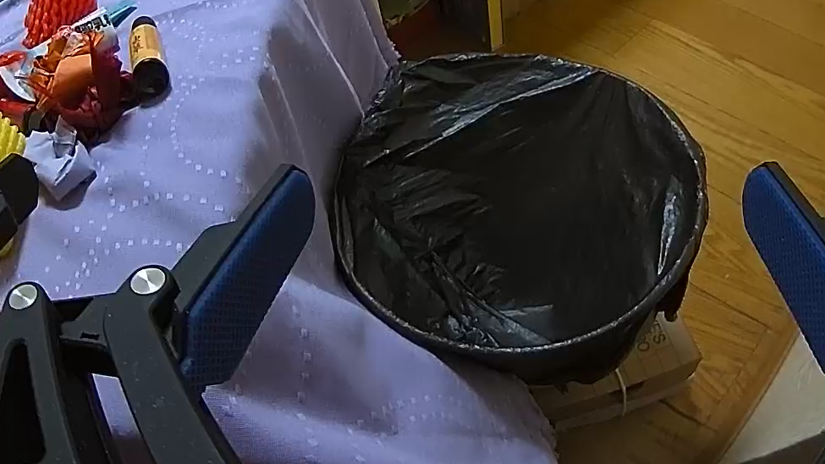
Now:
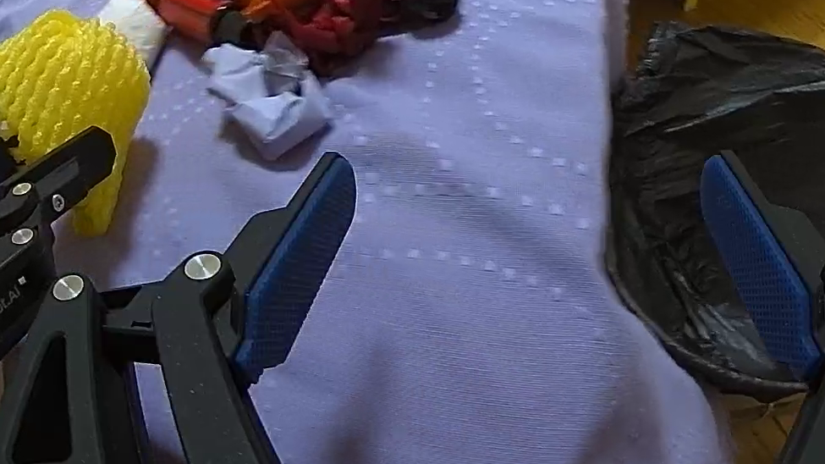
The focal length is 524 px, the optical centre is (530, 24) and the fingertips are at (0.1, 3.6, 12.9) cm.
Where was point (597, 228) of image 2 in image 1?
[229, 210]
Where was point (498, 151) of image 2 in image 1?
[178, 171]
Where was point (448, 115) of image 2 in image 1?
[155, 154]
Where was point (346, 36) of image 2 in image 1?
[97, 114]
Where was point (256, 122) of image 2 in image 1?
[47, 174]
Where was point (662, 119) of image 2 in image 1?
[398, 147]
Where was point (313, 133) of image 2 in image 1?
[82, 180]
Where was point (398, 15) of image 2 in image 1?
[133, 94]
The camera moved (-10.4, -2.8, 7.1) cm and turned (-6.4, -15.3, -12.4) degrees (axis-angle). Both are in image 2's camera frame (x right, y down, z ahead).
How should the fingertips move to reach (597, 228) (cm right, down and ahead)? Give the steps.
In image 1: (229, 210)
Lens distortion: too large to triangulate
Estimated depth ≈ 14.6 cm
Right of the camera ≈ 2.0 cm
Down from the camera ≈ 6.0 cm
From the fingertips = (right, down, depth) - fingertips = (2.0, 6.0, 14.6) - (0.1, 3.6, 12.9) = (1.9, 2.4, 1.7) cm
Between the fingers? no
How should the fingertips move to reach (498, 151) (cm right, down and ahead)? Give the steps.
In image 1: (178, 171)
Lens distortion: too large to triangulate
Estimated depth ≈ 16.7 cm
Right of the camera = (x - centre x) × depth / focal length = (498 - 530) × 16.7 / 524 = -1.0 cm
Down from the camera = (y - centre y) × depth / focal length = (151 - 24) × 16.7 / 524 = 4.0 cm
From the fingertips = (right, down, depth) - fingertips = (-1.0, 4.0, 16.7) - (0.1, 3.6, 12.9) = (-1.1, 0.4, 3.8) cm
Between the fingers? no
